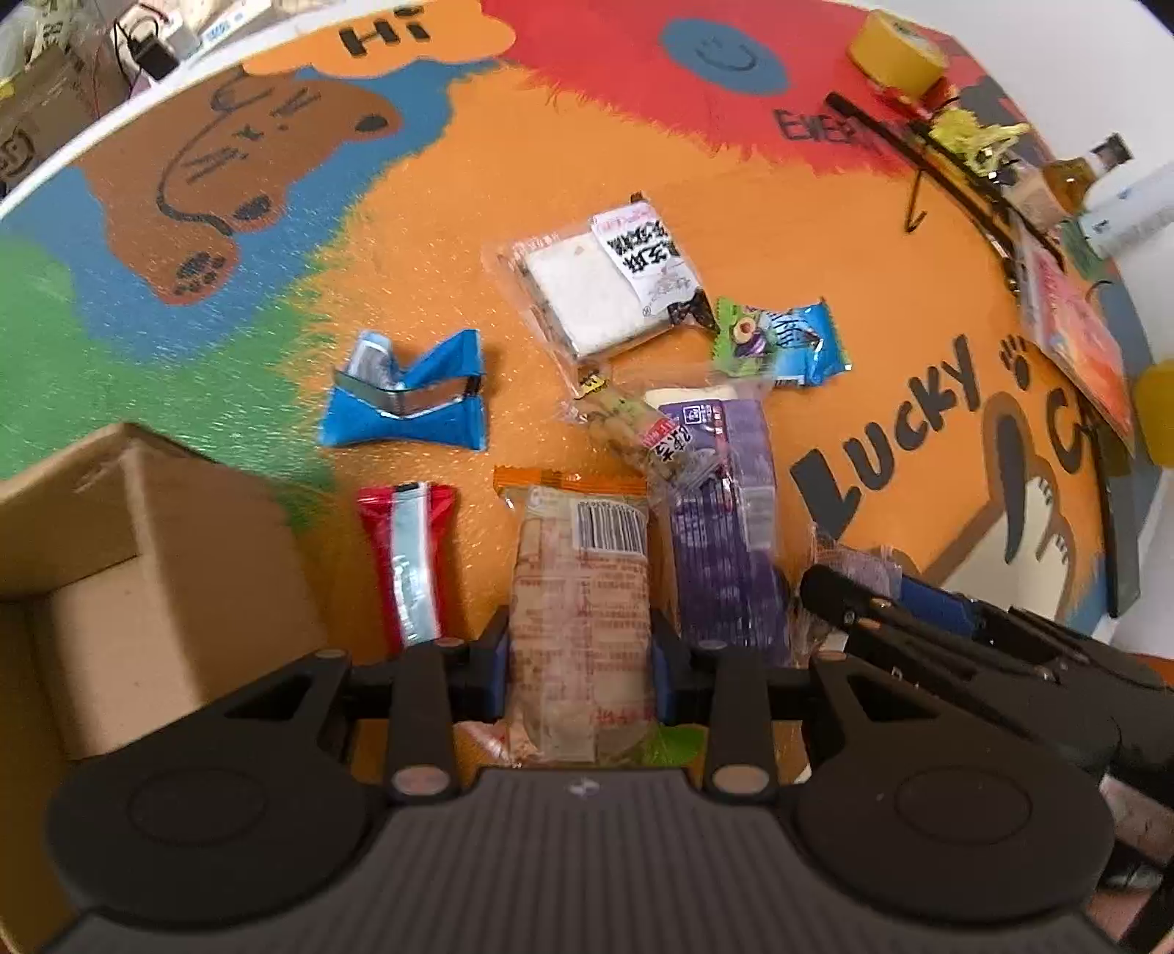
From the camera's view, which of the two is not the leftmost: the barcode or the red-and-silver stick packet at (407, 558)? the barcode
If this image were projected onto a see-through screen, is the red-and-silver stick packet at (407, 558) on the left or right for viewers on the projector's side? left
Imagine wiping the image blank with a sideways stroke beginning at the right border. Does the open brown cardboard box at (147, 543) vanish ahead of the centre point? no
